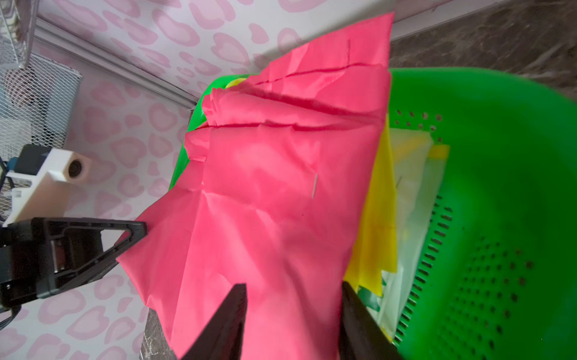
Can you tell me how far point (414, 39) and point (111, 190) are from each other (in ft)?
2.17

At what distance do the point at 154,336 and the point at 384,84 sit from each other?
67.5 centimetres

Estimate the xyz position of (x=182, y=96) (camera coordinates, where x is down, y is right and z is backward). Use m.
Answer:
(-0.221, -0.293, -0.571)

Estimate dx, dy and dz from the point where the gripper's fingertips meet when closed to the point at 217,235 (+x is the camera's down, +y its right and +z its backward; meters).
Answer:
(-0.012, -0.052, -0.057)

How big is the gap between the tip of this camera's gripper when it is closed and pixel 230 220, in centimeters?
6.5

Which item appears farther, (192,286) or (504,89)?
(192,286)

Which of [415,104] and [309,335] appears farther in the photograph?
[415,104]

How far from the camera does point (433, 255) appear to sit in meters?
0.17

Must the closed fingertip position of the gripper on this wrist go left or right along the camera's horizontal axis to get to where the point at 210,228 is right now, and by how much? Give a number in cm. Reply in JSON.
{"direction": "left", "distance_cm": 6.1}

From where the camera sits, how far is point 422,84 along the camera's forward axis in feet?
0.36

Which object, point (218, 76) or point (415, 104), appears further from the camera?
point (218, 76)

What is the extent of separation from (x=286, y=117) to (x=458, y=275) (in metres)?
0.17

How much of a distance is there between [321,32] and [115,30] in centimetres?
38.7

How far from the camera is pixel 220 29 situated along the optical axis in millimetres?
319

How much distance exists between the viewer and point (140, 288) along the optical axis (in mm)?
206

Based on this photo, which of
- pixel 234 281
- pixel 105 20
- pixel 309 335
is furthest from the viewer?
pixel 105 20

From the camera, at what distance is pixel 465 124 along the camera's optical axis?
0.358ft

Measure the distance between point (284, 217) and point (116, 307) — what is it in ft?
2.24

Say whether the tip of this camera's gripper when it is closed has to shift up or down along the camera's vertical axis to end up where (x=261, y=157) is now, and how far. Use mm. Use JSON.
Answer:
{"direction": "up", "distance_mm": 64}

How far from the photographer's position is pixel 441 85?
104 millimetres

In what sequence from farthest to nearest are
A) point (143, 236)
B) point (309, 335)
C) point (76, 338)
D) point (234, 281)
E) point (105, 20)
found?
1. point (76, 338)
2. point (105, 20)
3. point (143, 236)
4. point (234, 281)
5. point (309, 335)

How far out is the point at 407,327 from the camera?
17.1cm

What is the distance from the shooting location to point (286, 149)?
11.4 cm

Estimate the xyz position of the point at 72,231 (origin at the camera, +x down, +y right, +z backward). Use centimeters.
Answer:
(4.5, -20.1, -19.0)

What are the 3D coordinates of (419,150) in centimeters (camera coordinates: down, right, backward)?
(-1.8, 8.6, -13.0)

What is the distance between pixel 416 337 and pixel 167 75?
63.9 cm

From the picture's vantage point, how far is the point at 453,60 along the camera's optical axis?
7.26 inches
